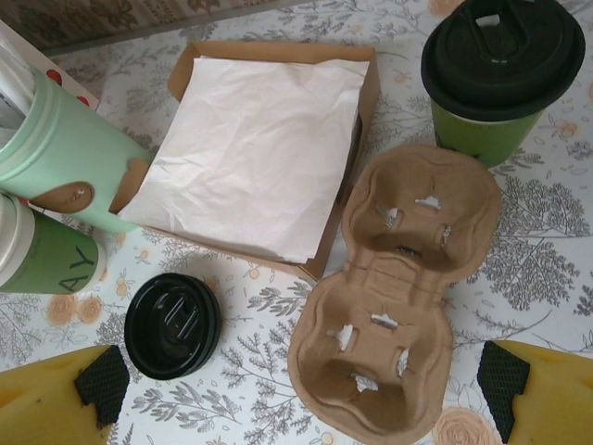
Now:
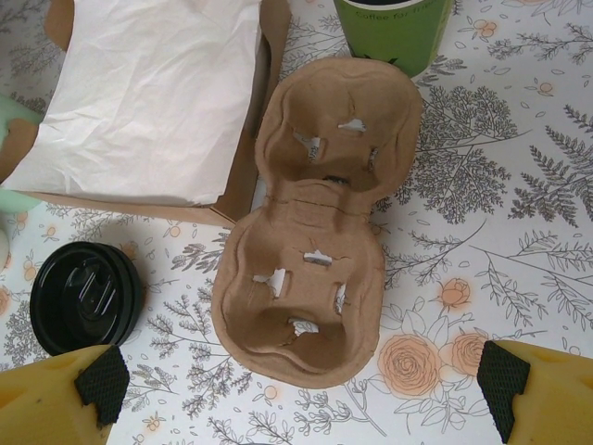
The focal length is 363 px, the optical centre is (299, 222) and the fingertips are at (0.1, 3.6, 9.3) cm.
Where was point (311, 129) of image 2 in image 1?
[391, 201]
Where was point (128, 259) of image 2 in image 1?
[212, 293]
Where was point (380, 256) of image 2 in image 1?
[450, 335]
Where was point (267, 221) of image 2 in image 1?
[345, 283]
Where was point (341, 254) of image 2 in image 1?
[407, 321]
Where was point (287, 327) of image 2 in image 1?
[350, 381]
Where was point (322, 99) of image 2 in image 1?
[405, 177]
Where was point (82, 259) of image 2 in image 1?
[172, 286]
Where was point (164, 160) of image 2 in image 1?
[259, 214]
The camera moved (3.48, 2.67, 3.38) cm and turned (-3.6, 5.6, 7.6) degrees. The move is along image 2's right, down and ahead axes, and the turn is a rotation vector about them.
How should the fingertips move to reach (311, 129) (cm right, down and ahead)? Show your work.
Same point in image 1: (391, 201)
Lens distortion: small
Without the rotation = (391, 201) rotated by (3.6, -5.6, -7.6) degrees = (350, 169)
Shift in y = 169 - 129 = 40 px
Pixels from centre = 169 - 222 = -53 px
Depth = (focal length * move down - pixels from centre * move ahead) / shift = (363 * 2.67 - (-53) * 3.38) / 40 = (969.21 - (-179.14)) / 40 = 1148.35 / 40 = 28.7 cm
Right of the camera = (x - centre x) * depth / focal length = (311 - 299) * 28.7 / 363 = 0.9 cm
Down from the camera = (y - centre y) * depth / focal length = (129 - 222) * 28.7 / 363 = -7.4 cm
Offset = (right, down, depth) - fingertips = (0.9, -7.4, 28.7) - (0.1, 3.6, 9.3) = (0.8, -11.0, 19.4) cm
If I closed now, would that point be between the fingertips? no
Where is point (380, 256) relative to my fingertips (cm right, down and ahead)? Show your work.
Same point in image 1: (450, 335)
Lens distortion: small
Without the rotation = (450, 335) rotated by (3.6, -5.6, -7.6) degrees = (419, 289)
Shift in x = 419 - 380 = 39 px
Pixels from centre = 419 - 299 = 120 px
Depth = (focal length * move right - pixels from centre * move ahead) / shift = (363 * 3.48 - 120 * 3.38) / 39 = (1263.24 - 405.6) / 39 = 857.64 / 39 = 22.0 cm
Right of the camera = (x - centre x) * depth / focal length = (380 - 299) * 22.0 / 363 = 4.9 cm
Down from the camera = (y - centre y) * depth / focal length = (256 - 222) * 22.0 / 363 = 2.1 cm
Offset = (right, down, depth) - fingertips = (4.9, 2.1, 22.0) - (0.1, 3.6, 9.3) = (4.8, -1.5, 12.7) cm
If I closed now, would that point be between the fingertips? no
